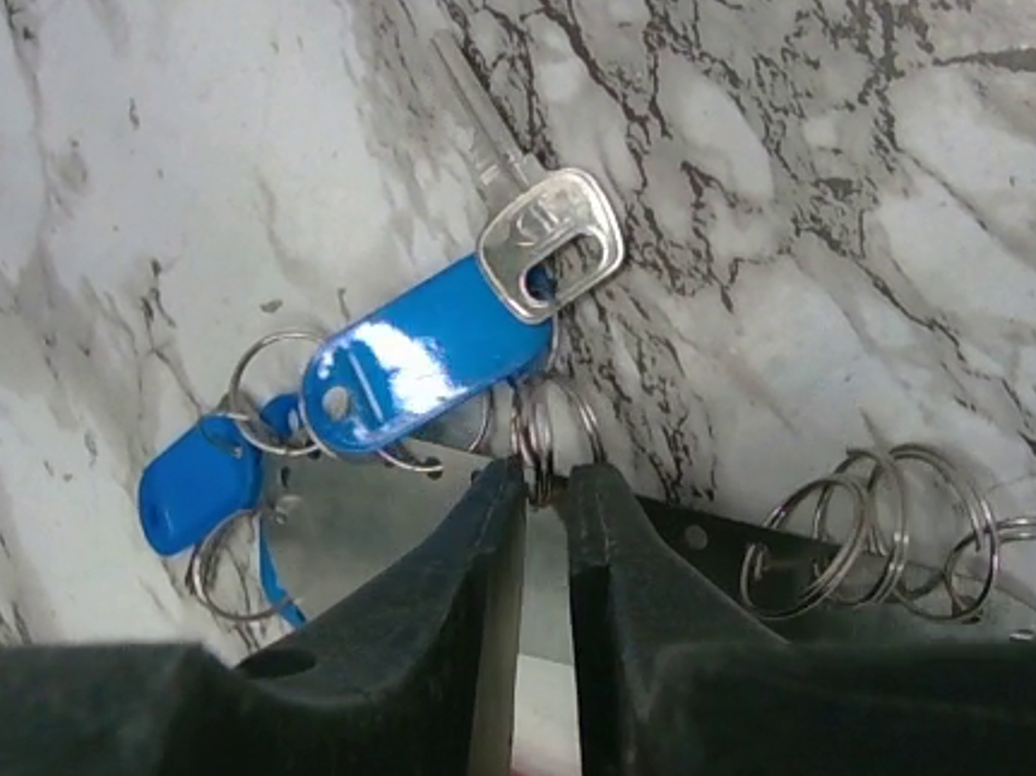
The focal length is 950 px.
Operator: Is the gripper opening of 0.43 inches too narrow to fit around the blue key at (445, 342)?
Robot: yes
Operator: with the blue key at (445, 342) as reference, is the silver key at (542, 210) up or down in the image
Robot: up
